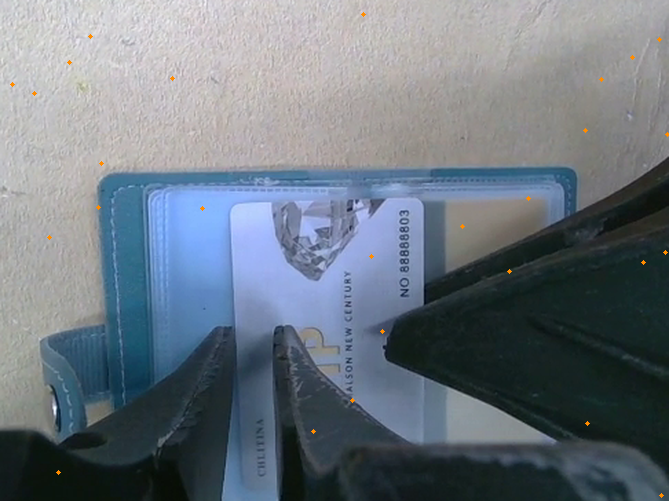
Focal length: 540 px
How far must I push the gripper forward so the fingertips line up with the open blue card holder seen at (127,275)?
0.4 in
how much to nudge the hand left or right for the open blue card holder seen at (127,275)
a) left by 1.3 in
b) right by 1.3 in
a
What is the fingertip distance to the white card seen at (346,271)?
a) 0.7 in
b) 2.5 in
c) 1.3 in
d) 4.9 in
c
